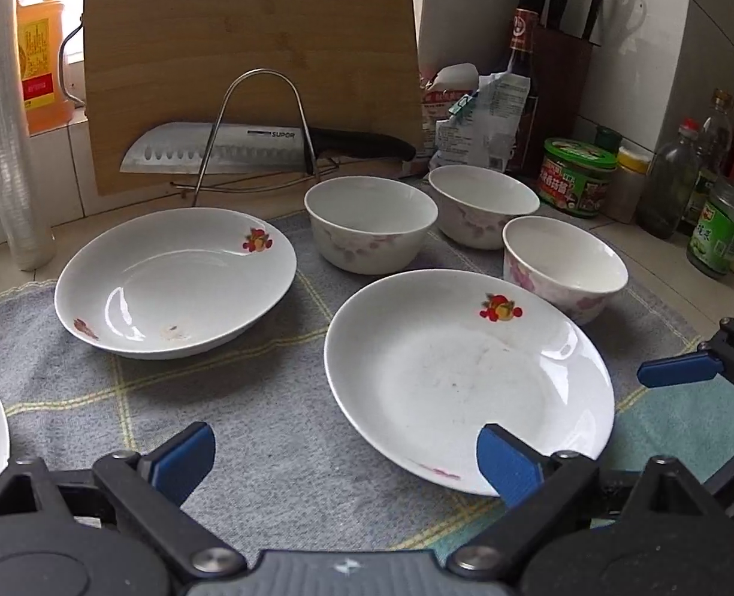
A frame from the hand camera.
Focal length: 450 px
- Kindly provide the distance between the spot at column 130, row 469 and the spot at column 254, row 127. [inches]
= 14.2
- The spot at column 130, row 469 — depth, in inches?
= 3.3
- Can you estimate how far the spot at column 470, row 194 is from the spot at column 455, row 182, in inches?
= 0.9
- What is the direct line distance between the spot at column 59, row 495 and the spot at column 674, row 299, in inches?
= 20.8
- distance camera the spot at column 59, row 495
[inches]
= 2.7
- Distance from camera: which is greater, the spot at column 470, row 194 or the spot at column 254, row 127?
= spot at column 470, row 194
